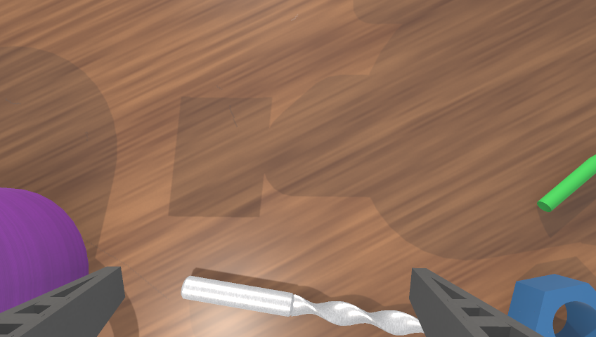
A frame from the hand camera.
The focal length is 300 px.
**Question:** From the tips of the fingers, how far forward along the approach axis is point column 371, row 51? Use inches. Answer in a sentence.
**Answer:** The gripper's remaining advance to be level with point column 371, row 51 is 3 in.

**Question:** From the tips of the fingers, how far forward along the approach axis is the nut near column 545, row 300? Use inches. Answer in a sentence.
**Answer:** The gripper's remaining advance to be level with the nut near column 545, row 300 is 1 in.

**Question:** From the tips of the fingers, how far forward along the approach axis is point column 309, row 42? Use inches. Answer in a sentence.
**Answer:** The gripper's remaining advance to be level with point column 309, row 42 is 3 in.

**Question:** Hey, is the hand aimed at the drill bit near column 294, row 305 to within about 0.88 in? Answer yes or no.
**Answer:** no

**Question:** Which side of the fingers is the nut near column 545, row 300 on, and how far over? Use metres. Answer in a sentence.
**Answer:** Measured left/right from the fingertips, the nut near column 545, row 300 sits 0.11 m right.

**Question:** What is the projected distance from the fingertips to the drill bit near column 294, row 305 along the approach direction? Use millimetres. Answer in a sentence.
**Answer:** Along the tool axis, the drill bit near column 294, row 305 sits beyond the tool tip by 33 mm.

